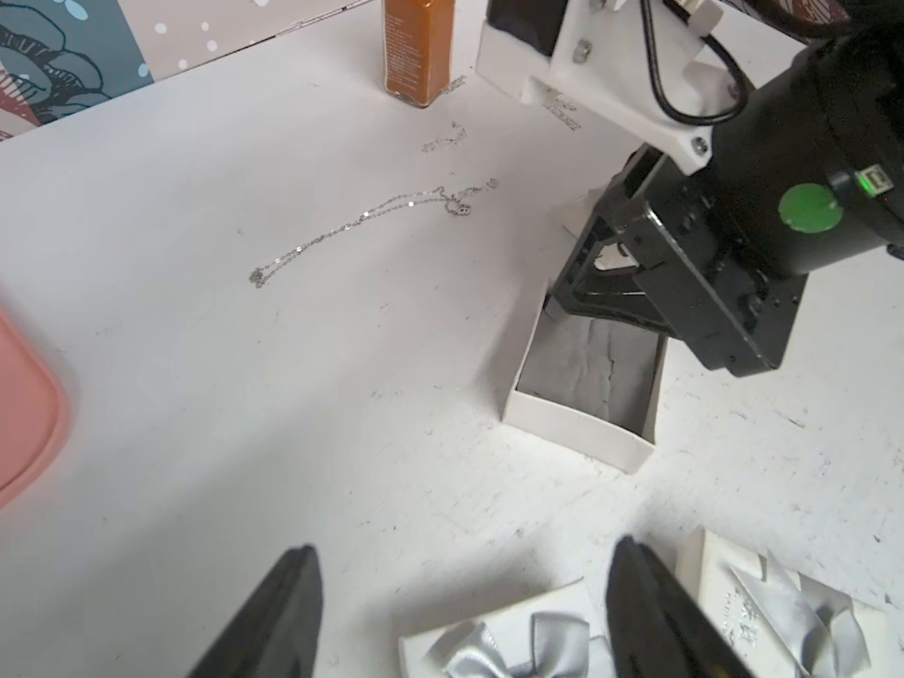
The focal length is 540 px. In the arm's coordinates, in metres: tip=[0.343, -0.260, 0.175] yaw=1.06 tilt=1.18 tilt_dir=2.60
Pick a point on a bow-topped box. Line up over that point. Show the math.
Bow-topped box: at (510, 672)
Spot straight below the gripper: (434, 661)
Offset right in the picture ~ 0.027 m
Offset up in the picture ~ -0.003 m
Picture right, in the arm's axes = (cos(yaw), sin(yaw)) = (cos(1.06), sin(1.06)) = (0.489, 0.872)
Picture up, in the arm's axes = (-sin(yaw), cos(yaw)) = (-0.872, 0.489)
Move = offset right * picture right + offset up * picture up = 0.027 * (0.489, 0.872) + (-0.003) * (-0.872, 0.489) = (0.016, 0.022) m
Goal = tip + move = (0.343, -0.260) + (0.016, 0.022) = (0.359, -0.238) m
Length of the move = sqrt(0.016**2 + 0.022**2) = 0.027 m
Lined up already (within 0.02 m)? 0.027 >= 0.02, so no
